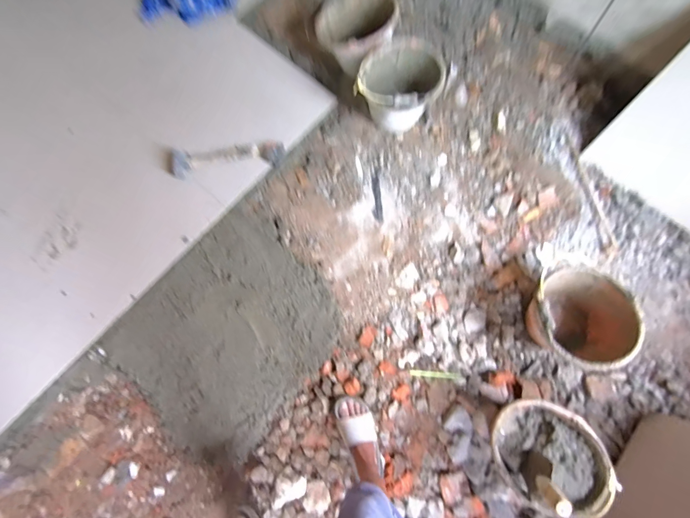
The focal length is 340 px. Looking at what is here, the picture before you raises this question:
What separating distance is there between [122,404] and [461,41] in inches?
73.57

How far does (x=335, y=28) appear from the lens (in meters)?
1.264

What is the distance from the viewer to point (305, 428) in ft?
3.521

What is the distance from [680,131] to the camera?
3.609 feet

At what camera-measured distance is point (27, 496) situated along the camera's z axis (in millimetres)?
1051

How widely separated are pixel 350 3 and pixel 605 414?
1.652m

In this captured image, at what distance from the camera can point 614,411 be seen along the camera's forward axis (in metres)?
1.075

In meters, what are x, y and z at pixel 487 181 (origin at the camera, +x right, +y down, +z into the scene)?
(0.526, -0.287, 1.243)

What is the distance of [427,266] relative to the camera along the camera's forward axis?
118.9 cm

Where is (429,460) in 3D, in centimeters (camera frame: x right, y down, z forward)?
(26.4, 63.1, 105.4)

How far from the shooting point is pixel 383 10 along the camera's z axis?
1205 mm

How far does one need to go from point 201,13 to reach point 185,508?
5.934ft

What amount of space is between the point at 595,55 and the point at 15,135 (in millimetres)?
2163

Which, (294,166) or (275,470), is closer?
(275,470)

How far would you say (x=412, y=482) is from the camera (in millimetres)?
1026

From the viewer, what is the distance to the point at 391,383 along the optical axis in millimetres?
1109

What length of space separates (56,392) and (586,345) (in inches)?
68.67

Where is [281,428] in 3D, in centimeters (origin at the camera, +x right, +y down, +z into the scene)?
(-20.5, 54.6, 108.6)

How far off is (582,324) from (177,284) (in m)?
1.370

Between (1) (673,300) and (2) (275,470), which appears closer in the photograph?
(2) (275,470)

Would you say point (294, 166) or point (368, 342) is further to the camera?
point (294, 166)
